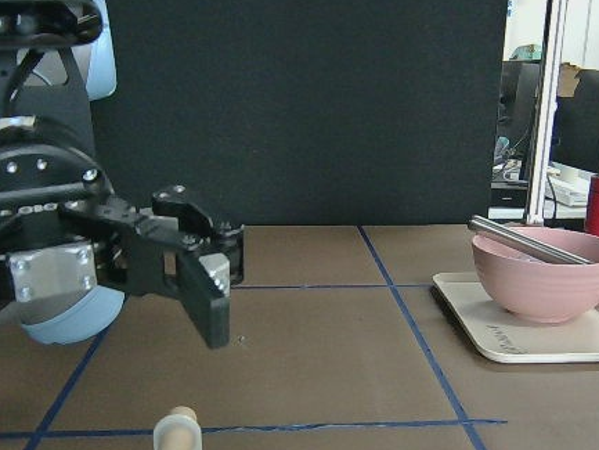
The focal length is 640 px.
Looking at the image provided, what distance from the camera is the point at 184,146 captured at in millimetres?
1325

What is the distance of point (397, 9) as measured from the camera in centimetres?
127.3

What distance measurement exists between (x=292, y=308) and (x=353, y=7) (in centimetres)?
66.9

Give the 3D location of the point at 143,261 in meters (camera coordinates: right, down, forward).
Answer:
(-0.067, 0.016, 0.280)

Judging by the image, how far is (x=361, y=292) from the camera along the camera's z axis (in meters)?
0.96

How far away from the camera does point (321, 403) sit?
0.64m

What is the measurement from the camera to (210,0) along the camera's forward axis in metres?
1.26

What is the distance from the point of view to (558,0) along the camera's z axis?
4.085ft

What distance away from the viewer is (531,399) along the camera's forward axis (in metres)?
0.64

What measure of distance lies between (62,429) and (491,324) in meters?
0.53

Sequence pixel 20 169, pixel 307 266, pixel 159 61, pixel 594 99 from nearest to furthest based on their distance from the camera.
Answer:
1. pixel 20 169
2. pixel 307 266
3. pixel 159 61
4. pixel 594 99

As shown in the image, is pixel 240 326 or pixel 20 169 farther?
pixel 240 326

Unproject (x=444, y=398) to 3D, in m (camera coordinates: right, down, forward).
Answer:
(0.150, 0.178, 0.646)

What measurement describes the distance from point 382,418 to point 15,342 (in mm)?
461

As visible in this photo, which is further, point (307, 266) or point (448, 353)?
point (307, 266)

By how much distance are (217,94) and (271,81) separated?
0.365ft

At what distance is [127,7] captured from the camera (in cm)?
126.1

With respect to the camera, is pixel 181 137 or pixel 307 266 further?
pixel 181 137

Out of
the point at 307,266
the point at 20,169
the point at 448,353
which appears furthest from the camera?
the point at 307,266

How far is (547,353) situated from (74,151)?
61.4 cm

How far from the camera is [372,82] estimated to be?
1.30 metres

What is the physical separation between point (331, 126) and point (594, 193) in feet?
1.78

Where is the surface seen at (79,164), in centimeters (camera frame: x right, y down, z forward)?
(-10.5, -2.9, 31.5)
